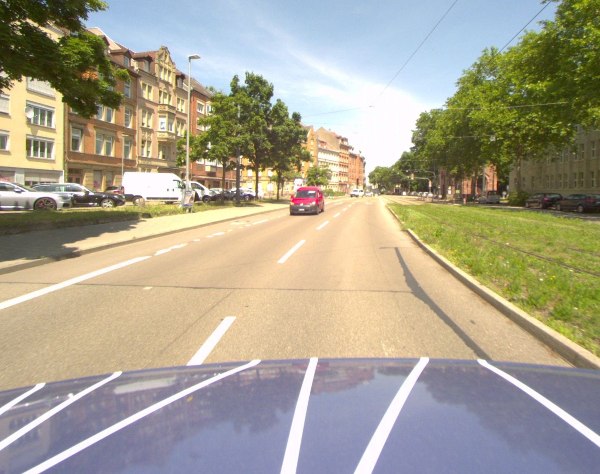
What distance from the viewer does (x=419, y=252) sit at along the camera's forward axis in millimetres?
8307

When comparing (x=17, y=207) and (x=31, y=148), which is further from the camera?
(x=31, y=148)

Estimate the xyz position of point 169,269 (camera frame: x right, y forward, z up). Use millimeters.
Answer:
(-2787, 7350, -665)

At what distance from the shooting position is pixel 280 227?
14846 mm

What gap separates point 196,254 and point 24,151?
26763 mm

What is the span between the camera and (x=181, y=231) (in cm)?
1297

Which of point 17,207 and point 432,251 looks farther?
point 17,207

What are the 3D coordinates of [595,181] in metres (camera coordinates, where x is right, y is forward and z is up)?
(34.38, 35.93, 6.47)

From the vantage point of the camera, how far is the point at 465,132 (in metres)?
35.4

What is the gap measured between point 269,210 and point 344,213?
5751 millimetres

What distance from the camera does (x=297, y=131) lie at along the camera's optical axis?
2760 centimetres

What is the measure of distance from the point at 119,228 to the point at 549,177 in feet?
182

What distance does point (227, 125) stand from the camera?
2162cm

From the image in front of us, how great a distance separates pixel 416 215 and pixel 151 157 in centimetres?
3569

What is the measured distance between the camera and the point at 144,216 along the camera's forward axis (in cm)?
1517

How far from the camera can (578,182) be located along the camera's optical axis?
39.1 meters

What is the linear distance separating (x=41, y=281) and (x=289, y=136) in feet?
77.4

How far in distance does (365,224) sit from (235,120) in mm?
14901

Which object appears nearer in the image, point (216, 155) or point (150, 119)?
point (216, 155)

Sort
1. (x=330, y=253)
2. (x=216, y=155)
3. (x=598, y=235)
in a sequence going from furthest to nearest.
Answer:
(x=216, y=155), (x=598, y=235), (x=330, y=253)

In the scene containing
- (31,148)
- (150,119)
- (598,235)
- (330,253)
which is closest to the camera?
(330,253)

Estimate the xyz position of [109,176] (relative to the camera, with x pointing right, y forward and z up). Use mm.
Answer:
(-20295, 35383, 6590)

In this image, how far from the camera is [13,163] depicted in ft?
84.2
